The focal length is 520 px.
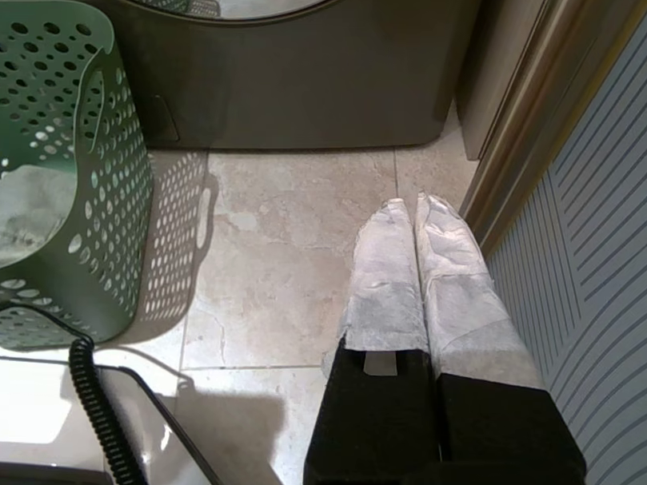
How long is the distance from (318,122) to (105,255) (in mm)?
384

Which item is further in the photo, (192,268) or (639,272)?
(192,268)

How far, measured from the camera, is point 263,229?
0.854m

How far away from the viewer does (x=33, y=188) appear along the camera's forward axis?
0.767m

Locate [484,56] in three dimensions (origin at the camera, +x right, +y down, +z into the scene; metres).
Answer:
(0.247, -0.288, 0.765)

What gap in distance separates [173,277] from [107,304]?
138mm

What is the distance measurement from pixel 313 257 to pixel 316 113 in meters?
0.231

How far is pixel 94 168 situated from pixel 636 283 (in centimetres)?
55.8

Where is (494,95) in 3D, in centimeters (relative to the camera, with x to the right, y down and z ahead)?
(26.6, -23.0, 77.4)

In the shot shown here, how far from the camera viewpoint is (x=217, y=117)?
0.833 metres

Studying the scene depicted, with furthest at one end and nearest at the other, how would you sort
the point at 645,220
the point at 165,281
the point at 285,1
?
the point at 165,281, the point at 285,1, the point at 645,220

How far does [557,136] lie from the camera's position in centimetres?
35.2

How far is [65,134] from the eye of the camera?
84.7cm

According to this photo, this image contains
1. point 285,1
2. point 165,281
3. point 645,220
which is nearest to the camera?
point 645,220

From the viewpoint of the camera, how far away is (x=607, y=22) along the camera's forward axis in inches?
10.86

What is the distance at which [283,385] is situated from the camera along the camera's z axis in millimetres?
737

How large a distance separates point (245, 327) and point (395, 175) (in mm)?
366

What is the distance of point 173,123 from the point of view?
0.854 metres

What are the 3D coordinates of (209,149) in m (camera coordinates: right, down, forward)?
(-0.199, -0.166, 0.927)

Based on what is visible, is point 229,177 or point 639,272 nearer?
point 639,272

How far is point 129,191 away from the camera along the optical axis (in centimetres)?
72.6

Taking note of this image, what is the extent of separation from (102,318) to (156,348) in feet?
0.317

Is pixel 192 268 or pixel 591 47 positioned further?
pixel 192 268
